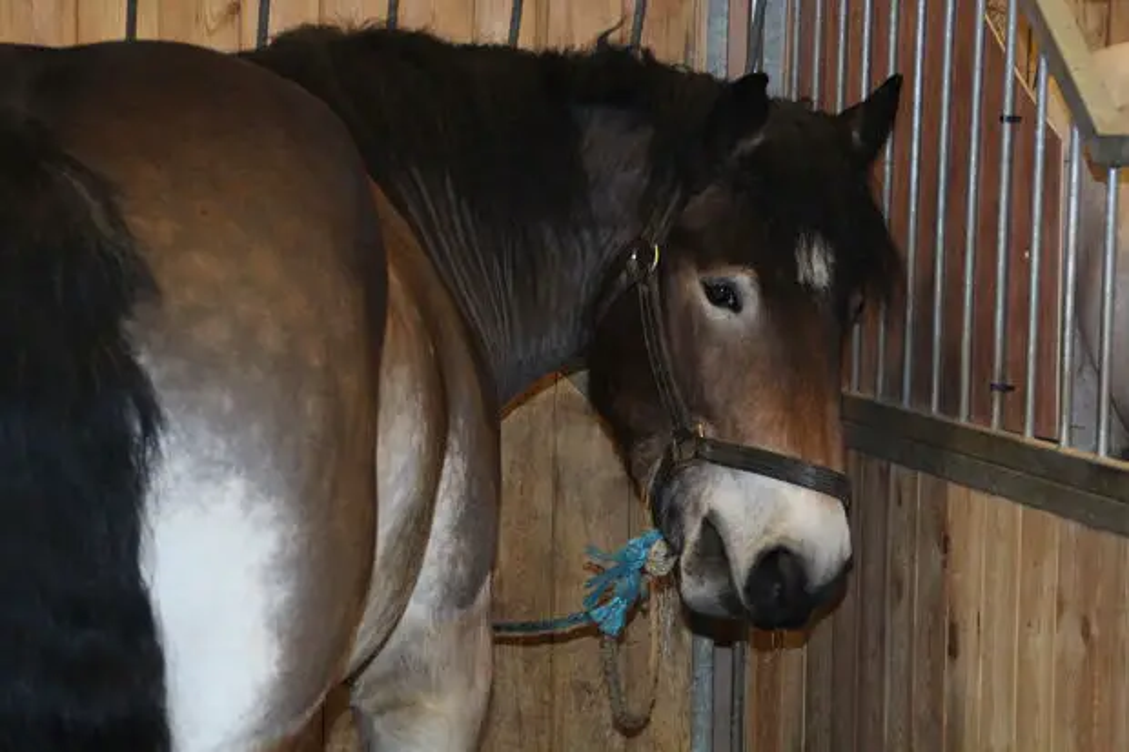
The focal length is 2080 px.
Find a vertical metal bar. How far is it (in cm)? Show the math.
Location: (1035, 244)
Edges: (1027, 437), (1042, 55)
Size in the image = √((1042 - 1027)² + (437 - 55)²) = 382 px
Real size ≈ 55.0 cm
Depth = focal length · real size / size in the image = 2080 · 55.0 / 382 = 299.5 cm
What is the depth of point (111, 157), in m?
2.23
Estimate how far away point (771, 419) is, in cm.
283.7
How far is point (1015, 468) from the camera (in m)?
3.02
